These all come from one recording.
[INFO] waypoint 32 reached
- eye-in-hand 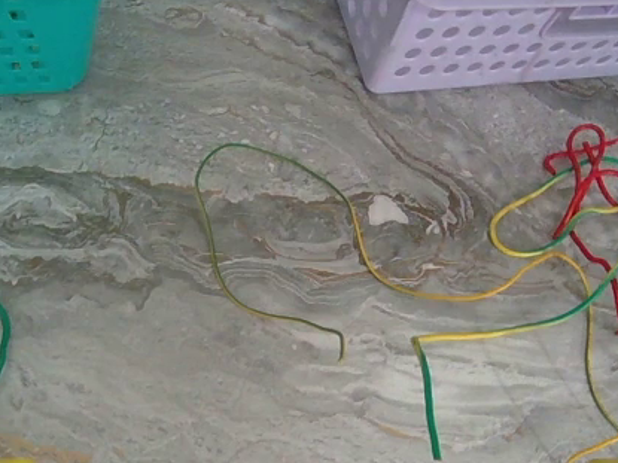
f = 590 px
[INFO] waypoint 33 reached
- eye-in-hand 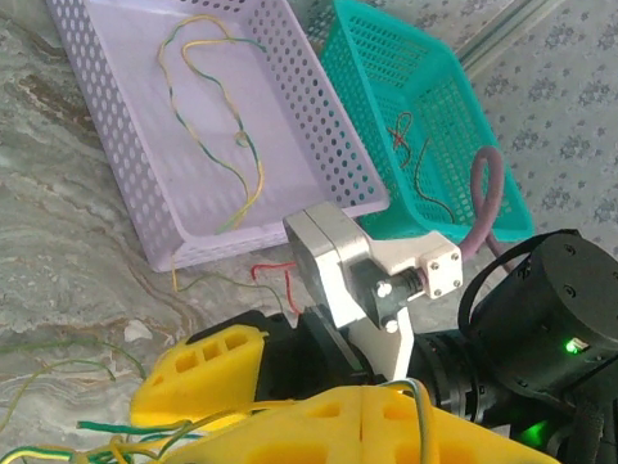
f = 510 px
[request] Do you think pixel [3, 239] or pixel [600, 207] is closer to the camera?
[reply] pixel [3, 239]
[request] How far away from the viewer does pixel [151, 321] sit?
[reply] 42.3 cm
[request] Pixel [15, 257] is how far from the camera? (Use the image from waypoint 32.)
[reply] 26.1 cm
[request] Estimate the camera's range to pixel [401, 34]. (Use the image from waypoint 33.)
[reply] 72.9 cm
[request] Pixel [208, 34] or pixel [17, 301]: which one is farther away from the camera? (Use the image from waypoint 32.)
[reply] pixel [208, 34]
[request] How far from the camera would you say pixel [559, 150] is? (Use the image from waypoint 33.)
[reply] 78.5 cm
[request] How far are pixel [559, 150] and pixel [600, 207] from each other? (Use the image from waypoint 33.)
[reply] 11.6 cm
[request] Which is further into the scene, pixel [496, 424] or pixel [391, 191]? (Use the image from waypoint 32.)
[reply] pixel [391, 191]
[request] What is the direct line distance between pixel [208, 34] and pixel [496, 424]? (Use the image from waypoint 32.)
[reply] 25.8 cm
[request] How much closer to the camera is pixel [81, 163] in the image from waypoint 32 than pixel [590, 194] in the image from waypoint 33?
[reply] 46.1 cm
